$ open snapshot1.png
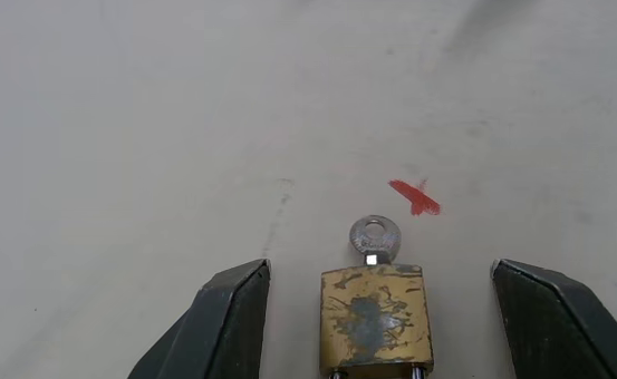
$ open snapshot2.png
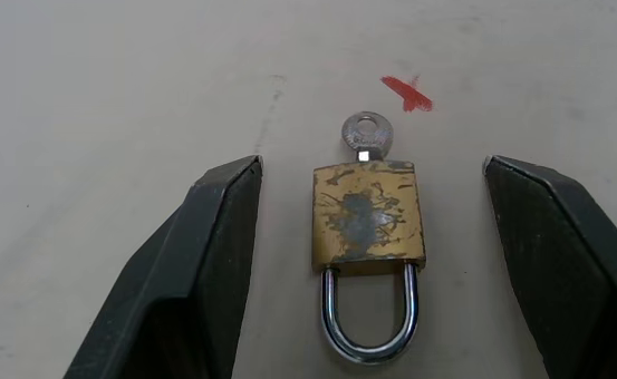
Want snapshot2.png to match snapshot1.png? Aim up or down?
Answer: up
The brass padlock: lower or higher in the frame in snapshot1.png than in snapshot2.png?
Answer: lower
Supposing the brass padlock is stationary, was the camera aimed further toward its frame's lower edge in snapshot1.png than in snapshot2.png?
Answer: no
